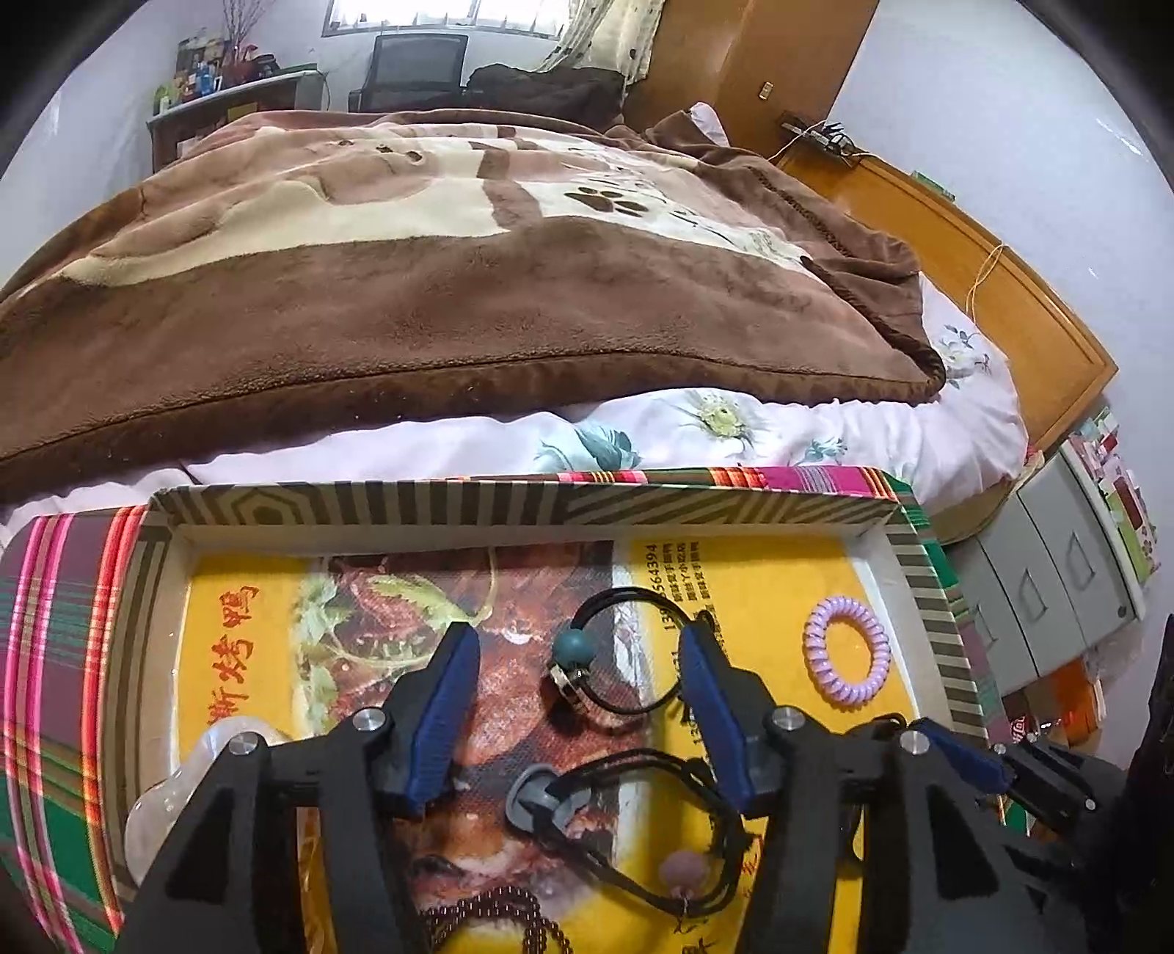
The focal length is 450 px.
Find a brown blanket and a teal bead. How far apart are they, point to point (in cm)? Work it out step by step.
Brown blanket: at (315, 273), depth ~ 30.3 cm
Teal bead: at (572, 650), depth ~ 13.4 cm
Offset in the image plane ~ 34.2 cm
Depth offset = 30.3 - 13.4 = 16.9 cm
Distance = sqrt(offset in the image plane**2 + depth offset**2) = sqrt(34.2**2 + 16.9**2) = 38.1 cm
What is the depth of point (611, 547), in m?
0.172
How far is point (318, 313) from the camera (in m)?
0.273
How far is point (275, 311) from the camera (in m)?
0.262
